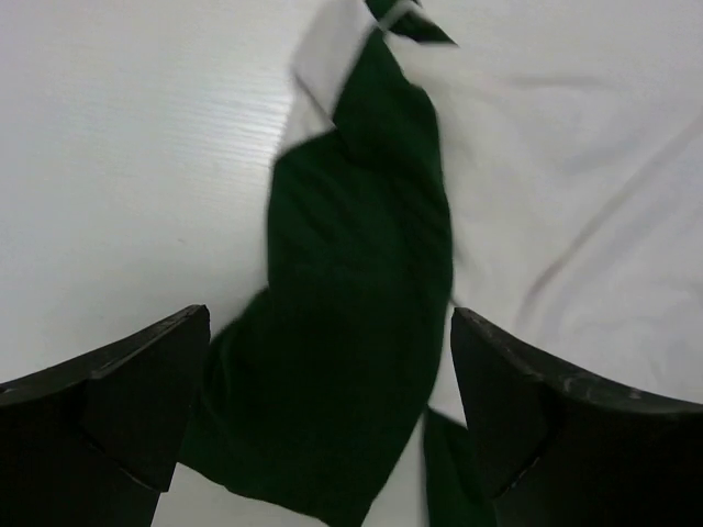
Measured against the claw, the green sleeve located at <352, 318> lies right.
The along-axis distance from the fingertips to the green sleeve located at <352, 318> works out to 0.074 meters.
